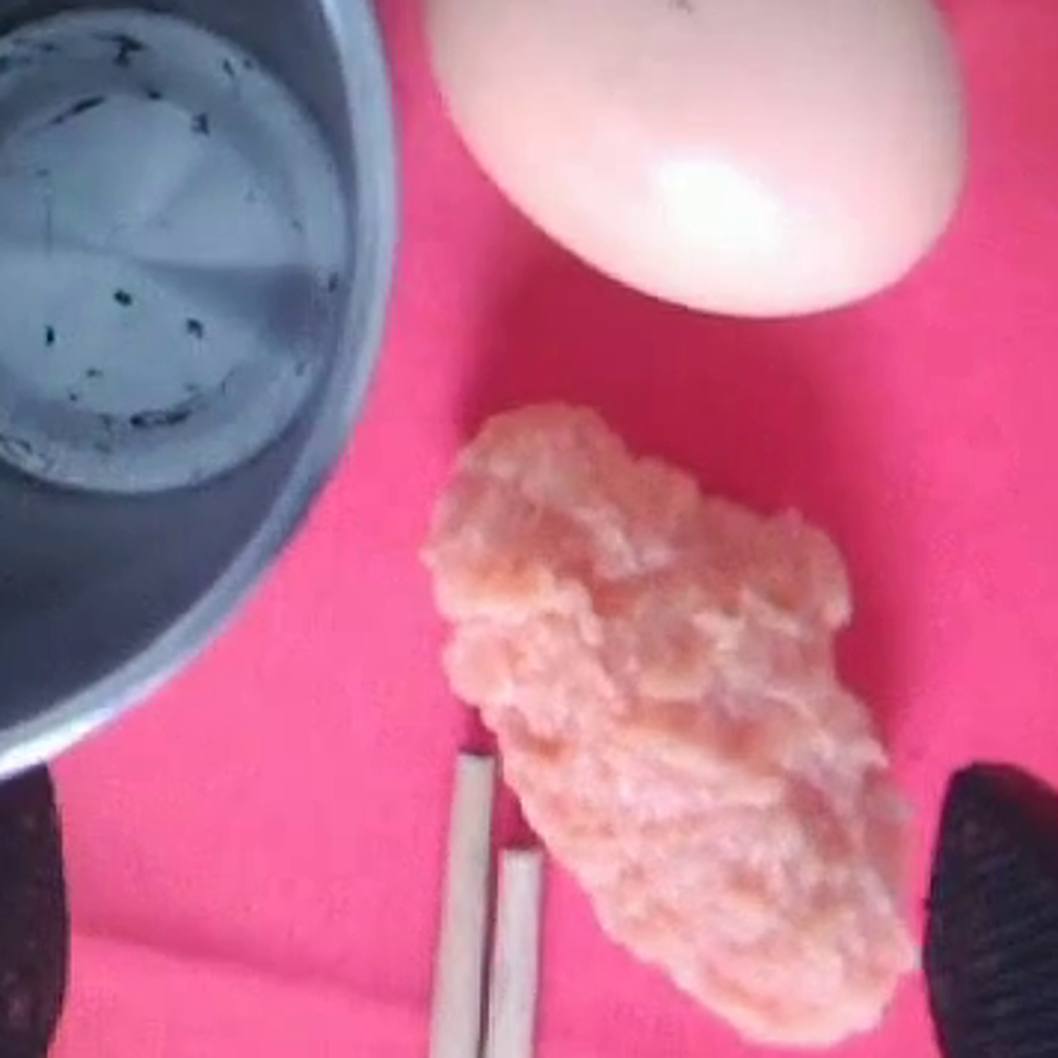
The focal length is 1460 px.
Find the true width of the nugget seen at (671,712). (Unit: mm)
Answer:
37 mm.
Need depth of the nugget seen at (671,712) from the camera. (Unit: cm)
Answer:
14.6 cm.
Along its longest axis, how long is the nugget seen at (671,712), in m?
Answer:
0.068 m.
